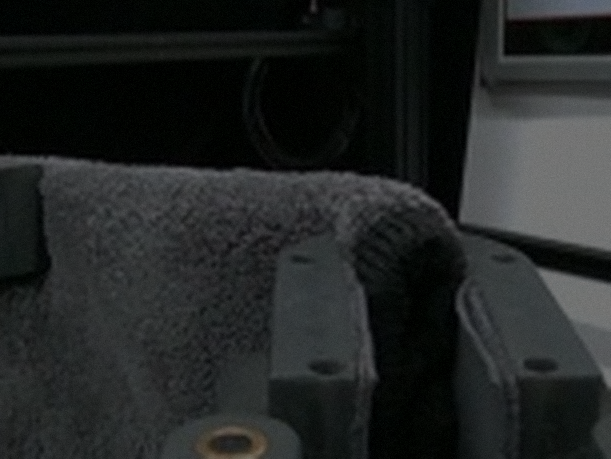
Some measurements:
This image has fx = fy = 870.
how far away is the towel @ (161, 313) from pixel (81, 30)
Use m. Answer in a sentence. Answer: That's roughly 1.1 m.
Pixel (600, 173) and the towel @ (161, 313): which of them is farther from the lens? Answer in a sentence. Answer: Pixel (600, 173) is further.
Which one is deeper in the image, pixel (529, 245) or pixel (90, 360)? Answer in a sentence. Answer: Pixel (529, 245) is further.
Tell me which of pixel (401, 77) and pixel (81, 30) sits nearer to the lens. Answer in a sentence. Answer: The closer one is pixel (81, 30).
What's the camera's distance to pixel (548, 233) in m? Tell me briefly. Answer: About 1.6 m.
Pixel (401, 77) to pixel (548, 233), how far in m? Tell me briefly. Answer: Roughly 0.4 m in a straight line.
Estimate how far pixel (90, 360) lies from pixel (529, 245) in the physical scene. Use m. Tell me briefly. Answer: 1.2 m or so.
